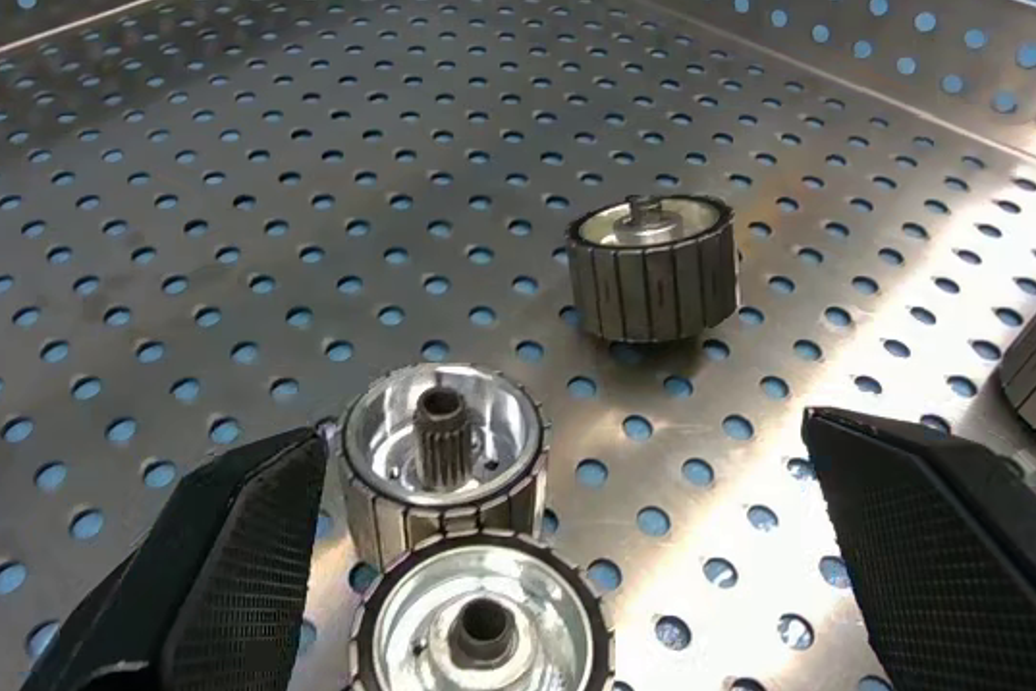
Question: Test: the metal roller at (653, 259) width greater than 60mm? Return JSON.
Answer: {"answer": false}

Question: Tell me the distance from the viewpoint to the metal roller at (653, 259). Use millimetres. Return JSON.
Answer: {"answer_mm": 174}

